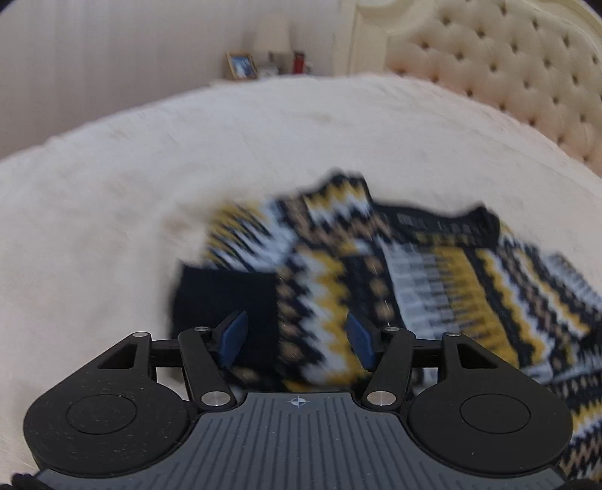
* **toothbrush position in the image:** No toothbrush in this image
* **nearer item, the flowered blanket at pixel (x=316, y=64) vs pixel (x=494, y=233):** Not in the image
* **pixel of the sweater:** (x=376, y=271)
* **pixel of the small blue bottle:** Not in frame
